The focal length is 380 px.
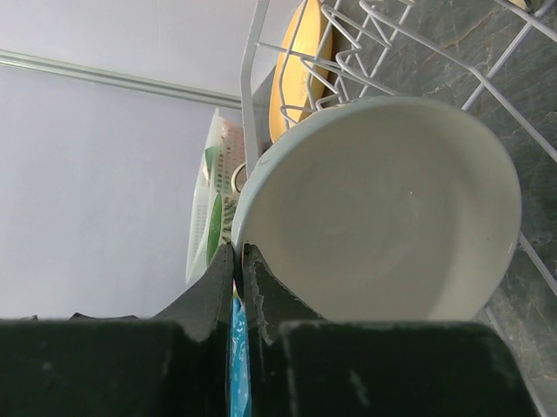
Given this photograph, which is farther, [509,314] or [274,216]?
[509,314]

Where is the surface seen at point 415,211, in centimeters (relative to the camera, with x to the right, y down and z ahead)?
(6.0, 0.1, 17.2)

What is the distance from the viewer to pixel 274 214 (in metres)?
0.16

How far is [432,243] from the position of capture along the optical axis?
17.7cm

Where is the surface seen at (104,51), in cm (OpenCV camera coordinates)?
(-40.9, -37.0, 84.7)

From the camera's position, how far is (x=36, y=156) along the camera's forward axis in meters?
0.92

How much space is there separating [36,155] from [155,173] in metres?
0.31

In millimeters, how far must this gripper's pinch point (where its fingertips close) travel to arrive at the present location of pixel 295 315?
71

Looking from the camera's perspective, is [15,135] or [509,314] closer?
[509,314]

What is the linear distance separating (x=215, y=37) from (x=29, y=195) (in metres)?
0.63

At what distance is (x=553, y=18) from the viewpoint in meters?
0.20

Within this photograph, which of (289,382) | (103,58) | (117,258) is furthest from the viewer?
(117,258)

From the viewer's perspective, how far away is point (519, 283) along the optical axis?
0.627 feet

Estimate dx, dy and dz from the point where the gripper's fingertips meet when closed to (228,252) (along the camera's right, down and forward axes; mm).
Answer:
(-2, -2, -18)

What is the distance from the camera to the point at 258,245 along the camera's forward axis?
0.16 metres

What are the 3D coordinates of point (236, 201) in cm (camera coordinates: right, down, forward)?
(-5.0, -0.9, 43.5)

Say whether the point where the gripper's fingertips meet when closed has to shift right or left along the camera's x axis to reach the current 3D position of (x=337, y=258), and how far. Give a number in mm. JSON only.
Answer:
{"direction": "right", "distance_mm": 42}

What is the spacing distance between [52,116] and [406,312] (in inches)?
40.77

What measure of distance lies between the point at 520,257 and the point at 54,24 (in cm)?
90.8

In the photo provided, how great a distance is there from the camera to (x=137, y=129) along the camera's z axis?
994mm

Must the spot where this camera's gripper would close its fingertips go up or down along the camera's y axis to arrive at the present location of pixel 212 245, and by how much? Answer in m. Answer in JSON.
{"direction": "down", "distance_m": 0.032}

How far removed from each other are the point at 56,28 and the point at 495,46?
0.86 m

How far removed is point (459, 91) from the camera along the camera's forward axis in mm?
248

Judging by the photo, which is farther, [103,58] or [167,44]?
[103,58]

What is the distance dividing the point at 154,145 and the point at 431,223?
94.5cm

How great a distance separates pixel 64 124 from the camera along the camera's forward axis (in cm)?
93.9

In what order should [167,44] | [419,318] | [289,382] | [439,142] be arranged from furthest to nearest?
[167,44] > [419,318] > [439,142] > [289,382]
